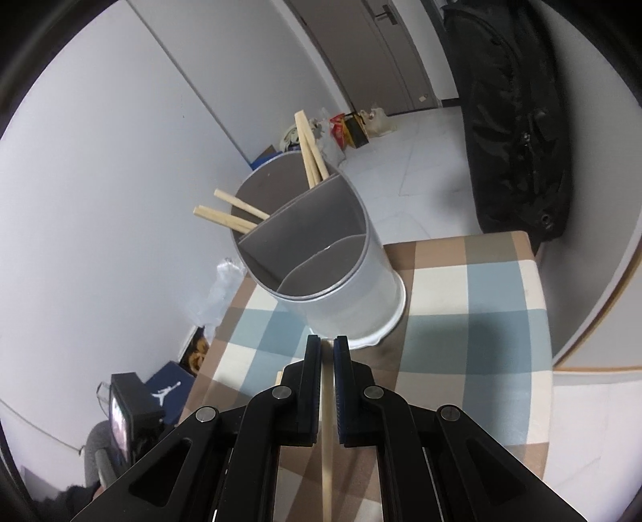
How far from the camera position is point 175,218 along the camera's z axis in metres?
0.93

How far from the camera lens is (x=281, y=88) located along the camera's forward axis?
139.6 cm

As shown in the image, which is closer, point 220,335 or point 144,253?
point 220,335

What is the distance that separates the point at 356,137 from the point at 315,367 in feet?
6.22

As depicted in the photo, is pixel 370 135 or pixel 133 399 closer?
pixel 133 399

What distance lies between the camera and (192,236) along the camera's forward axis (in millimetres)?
1007

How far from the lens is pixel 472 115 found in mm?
225

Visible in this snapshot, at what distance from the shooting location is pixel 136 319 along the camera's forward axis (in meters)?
0.79

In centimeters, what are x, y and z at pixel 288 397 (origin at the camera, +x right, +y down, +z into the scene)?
(-1.3, 4.0, 7.6)

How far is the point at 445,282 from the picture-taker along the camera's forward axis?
0.25 meters

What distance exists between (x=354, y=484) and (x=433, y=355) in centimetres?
14.0

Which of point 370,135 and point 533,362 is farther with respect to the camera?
point 370,135

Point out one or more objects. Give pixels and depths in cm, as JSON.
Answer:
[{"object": "grey divided holder", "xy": [321, 257], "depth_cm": 19.3}]

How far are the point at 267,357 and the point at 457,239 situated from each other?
28.1 cm

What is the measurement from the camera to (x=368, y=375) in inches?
3.59

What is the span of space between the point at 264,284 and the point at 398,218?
914mm

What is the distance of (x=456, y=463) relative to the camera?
47 mm

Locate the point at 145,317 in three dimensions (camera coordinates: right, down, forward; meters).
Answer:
(-0.768, 0.165, 0.829)
